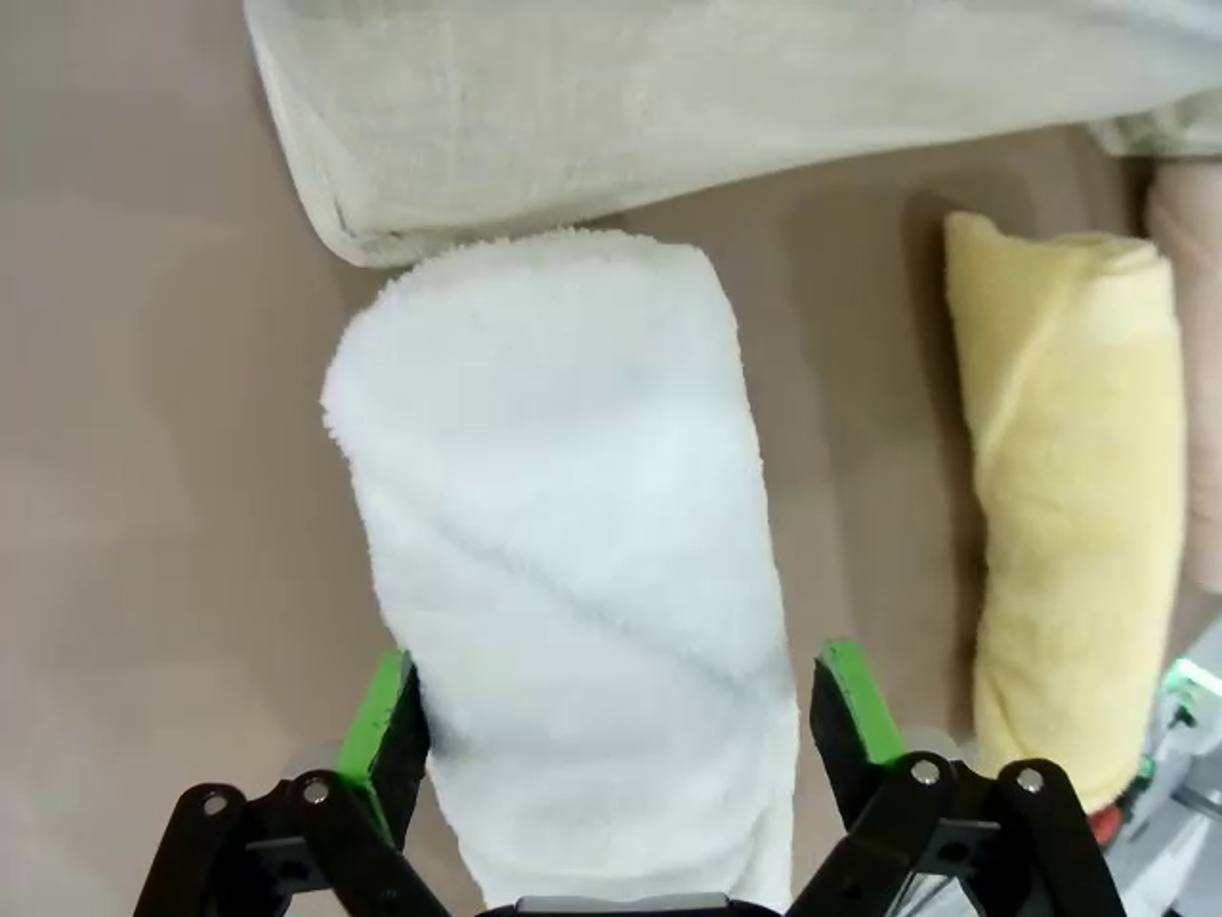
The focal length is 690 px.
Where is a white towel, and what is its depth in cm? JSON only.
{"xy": [575, 572], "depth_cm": 11.3}
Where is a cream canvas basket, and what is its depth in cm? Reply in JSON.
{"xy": [726, 98], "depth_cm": 8.8}
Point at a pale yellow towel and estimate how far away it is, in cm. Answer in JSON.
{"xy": [1068, 516], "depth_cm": 17.8}
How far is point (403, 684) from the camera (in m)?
0.12
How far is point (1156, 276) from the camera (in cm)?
15.7
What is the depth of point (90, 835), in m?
0.16
